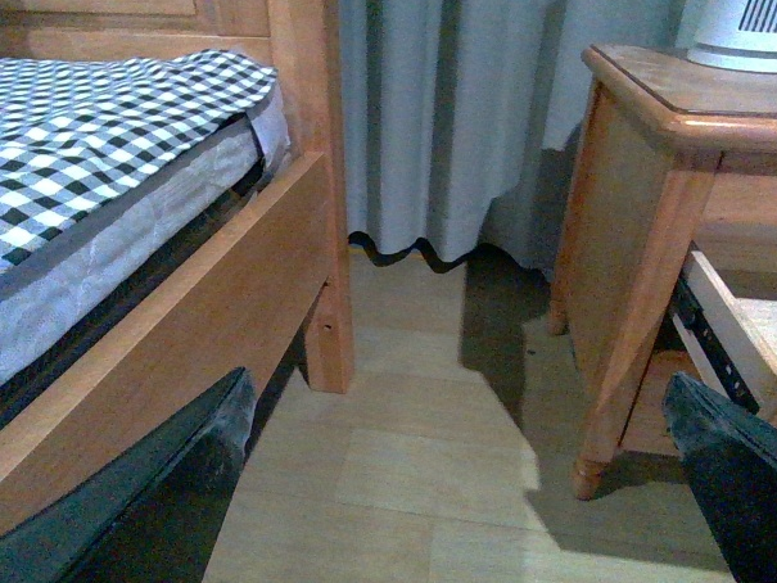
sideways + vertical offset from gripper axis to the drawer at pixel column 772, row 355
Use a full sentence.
In the gripper's own frame, pointing the fingers straight at the drawer at pixel column 772, row 355 calls for a shift of 22.7 centimetres to the right and 13.7 centimetres down.
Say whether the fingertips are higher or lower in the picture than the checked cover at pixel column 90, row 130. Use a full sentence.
In the picture, the fingertips appear lower than the checked cover at pixel column 90, row 130.
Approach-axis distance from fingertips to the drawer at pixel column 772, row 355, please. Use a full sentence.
Counting only the direction the gripper points, the drawer at pixel column 772, row 355 is ahead of the jaw tips by 18.4 centimetres.
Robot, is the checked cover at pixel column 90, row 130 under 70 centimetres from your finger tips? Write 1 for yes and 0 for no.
1
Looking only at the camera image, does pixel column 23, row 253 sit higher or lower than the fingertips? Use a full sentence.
Pixel column 23, row 253 is higher in the camera image.
